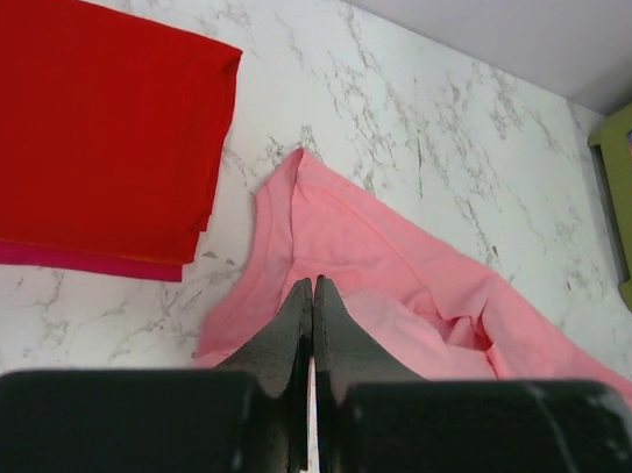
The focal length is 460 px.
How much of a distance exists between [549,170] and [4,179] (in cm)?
67.5

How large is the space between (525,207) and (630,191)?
0.564 feet

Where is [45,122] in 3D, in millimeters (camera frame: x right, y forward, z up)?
(-197, 330, 83)

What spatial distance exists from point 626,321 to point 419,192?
1.198 ft

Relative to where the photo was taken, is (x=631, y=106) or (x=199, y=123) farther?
(x=631, y=106)

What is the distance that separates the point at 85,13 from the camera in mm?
371

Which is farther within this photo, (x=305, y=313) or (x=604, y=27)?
(x=604, y=27)

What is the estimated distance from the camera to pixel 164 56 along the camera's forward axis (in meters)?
0.385

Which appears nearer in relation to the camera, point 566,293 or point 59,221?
point 59,221

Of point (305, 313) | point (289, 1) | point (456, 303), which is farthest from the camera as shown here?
point (289, 1)

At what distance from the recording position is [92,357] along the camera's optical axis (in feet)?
1.161

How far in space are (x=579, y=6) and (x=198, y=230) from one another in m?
0.588

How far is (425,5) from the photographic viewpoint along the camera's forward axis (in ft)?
2.012

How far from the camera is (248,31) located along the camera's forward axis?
1.731 feet

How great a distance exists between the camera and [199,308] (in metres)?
0.400

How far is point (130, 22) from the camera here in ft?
1.254

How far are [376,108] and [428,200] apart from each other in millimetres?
133

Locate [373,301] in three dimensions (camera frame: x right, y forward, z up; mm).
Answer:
(57, 460, -66)

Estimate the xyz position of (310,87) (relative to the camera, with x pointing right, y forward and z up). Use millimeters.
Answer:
(-7, 538, 176)

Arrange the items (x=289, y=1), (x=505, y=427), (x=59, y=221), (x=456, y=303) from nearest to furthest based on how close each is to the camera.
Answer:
(x=505, y=427), (x=59, y=221), (x=456, y=303), (x=289, y=1)

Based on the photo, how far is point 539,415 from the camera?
0.032 meters

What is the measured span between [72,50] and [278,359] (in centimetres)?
37.5

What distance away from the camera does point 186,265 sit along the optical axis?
1.339 ft
